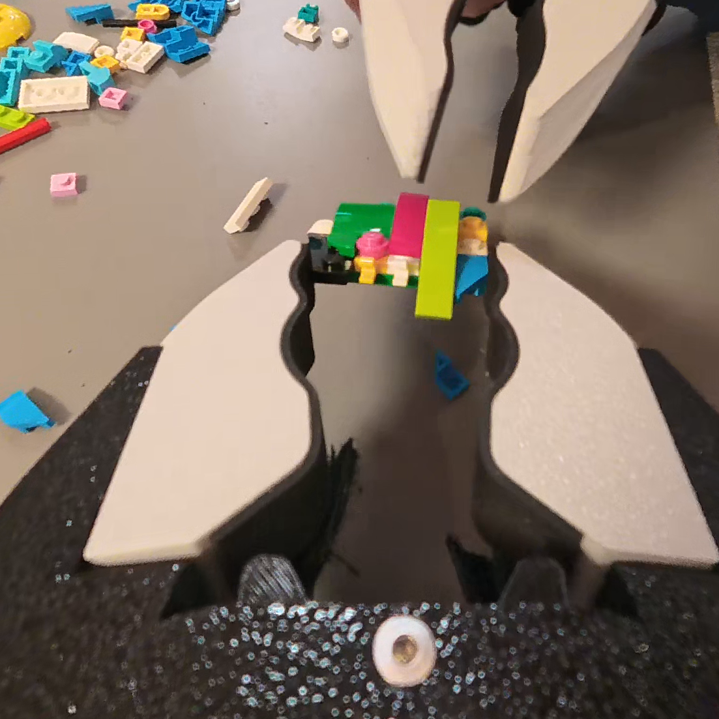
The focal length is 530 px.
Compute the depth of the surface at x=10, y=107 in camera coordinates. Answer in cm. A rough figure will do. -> around 21 cm
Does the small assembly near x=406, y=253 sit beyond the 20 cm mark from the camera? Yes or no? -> no
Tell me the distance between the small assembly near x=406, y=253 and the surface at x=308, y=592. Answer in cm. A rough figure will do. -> around 9 cm
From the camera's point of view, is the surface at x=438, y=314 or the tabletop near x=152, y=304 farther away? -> the tabletop near x=152, y=304
